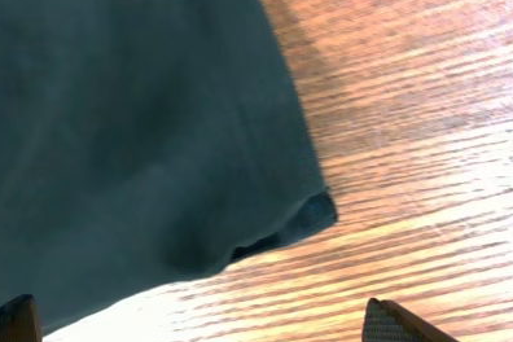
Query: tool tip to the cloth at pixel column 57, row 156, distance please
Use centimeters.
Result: 7.1 cm in a straight line.
